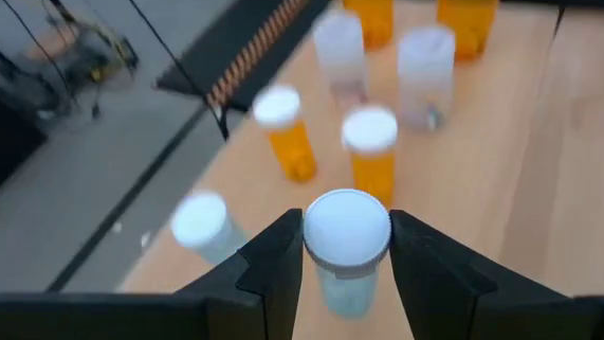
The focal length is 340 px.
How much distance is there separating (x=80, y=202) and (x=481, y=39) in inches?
72.37

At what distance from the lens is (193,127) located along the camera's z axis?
5.788 feet

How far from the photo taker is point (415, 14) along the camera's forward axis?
304 millimetres

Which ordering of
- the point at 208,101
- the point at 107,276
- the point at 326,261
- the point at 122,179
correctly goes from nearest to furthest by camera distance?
the point at 326,261, the point at 107,276, the point at 122,179, the point at 208,101

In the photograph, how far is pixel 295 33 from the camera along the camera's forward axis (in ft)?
6.671

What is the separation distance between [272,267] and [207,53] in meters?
2.236

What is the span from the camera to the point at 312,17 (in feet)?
6.873

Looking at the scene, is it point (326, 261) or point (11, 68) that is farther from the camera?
point (11, 68)

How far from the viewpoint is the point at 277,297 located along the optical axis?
7.0 centimetres

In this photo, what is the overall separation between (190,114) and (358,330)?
180.5 centimetres

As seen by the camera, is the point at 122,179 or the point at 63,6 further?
the point at 63,6

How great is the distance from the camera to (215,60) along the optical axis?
2.044 meters

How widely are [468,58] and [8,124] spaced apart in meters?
2.364

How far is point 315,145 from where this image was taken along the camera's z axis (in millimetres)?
241

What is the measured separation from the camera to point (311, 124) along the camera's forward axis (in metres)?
0.253

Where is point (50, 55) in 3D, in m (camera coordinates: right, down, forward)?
(-1.550, -0.704, 2.143)

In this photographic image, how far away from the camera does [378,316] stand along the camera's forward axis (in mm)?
168

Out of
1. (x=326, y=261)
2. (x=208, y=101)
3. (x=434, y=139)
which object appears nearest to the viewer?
(x=326, y=261)

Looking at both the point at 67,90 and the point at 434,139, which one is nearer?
the point at 434,139

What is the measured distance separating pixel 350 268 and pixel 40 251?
1869 millimetres

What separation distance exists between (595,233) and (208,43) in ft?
7.282

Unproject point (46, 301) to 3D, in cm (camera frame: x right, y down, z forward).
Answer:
(-2.6, 1.4, 3.6)

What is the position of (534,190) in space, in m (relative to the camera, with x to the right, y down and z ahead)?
(0.236, 0.020, 0.336)
